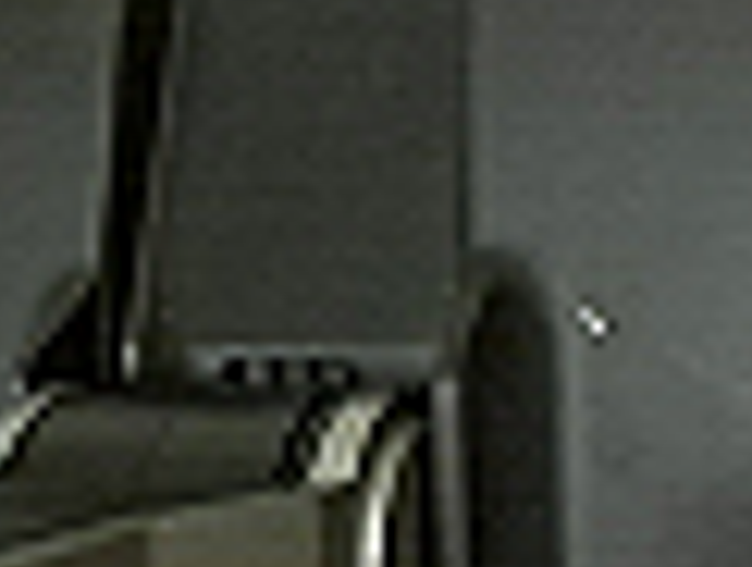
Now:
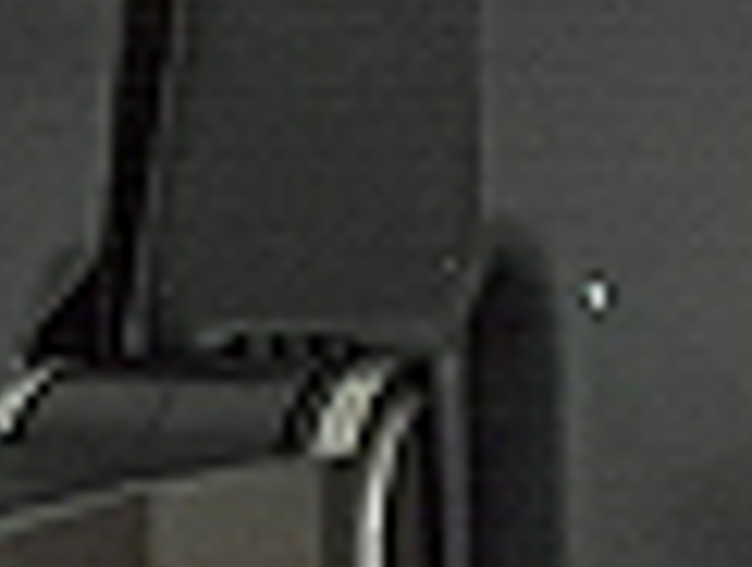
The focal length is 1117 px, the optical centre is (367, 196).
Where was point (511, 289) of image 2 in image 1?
[509, 315]
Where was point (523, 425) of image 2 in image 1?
[522, 452]
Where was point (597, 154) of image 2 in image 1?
[595, 180]
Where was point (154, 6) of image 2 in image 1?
[152, 28]
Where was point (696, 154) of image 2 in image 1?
[693, 180]
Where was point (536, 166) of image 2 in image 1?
[533, 192]
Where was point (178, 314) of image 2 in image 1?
[178, 336]
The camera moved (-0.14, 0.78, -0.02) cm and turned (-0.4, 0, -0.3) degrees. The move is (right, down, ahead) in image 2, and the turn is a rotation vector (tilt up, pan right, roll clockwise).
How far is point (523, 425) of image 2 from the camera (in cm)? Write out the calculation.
Match in image 1: (522, 452)
Lens distortion: small
Without the rotation = (522, 452) rotated by (0.4, 0, 0.3) degrees = (520, 445)
Parallax in y = 445 - 425 = 20 px
Pixels from centre = 445 - 196 = 249 px
Depth = (focal length * move down - pixels from centre * move ahead) / parallax = (1117 * 0.78 - 249 * (-0.02)) / 20 = (871.26 - (-4.98)) / 20 = 876.24 / 20 = 43.8 cm
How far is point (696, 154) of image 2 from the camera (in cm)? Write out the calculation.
Match in image 1: (693, 180)
Lens distortion: small
Without the rotation = (693, 180) rotated by (0.4, 0, 0.3) degrees = (693, 174)
Parallax in y = 174 - 154 = 20 px
Pixels from centre = 174 - 196 = -22 px
Depth = (focal length * move down - pixels from centre * move ahead) / parallax = (1117 * 0.78 - (-22) * (-0.02)) / 20 = (871.26 - 0.44) / 20 = 870.82 / 20 = 43.5 cm
